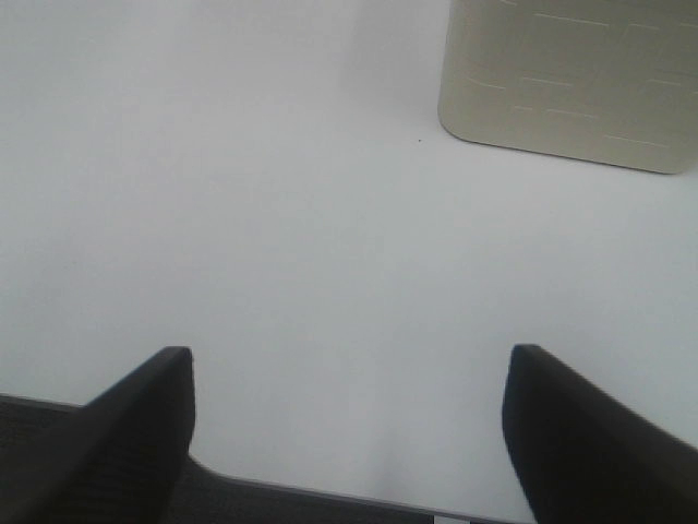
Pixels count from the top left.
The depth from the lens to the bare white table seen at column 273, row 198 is 41.2 cm.
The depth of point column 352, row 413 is 32.8 cm.
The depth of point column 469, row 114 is 42.2 cm.
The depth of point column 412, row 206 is 41.4 cm.
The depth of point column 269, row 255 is 38.5 cm.
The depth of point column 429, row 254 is 39.1 cm.
